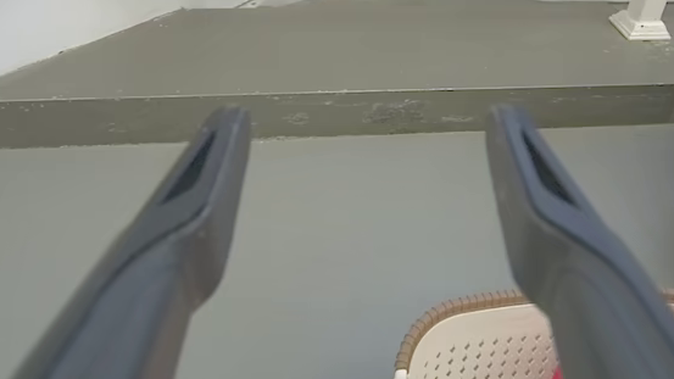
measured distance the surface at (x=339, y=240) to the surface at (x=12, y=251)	36.0 centimetres
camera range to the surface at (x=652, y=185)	77.0 centimetres
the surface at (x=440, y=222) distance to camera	72.0 centimetres
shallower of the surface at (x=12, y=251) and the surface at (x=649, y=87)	The surface at (x=12, y=251)
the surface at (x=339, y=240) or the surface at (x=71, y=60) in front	The surface at (x=339, y=240)
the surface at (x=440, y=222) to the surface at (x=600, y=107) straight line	31.4 centimetres
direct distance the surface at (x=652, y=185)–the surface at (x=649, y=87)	14.8 centimetres
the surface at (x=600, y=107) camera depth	83.3 centimetres
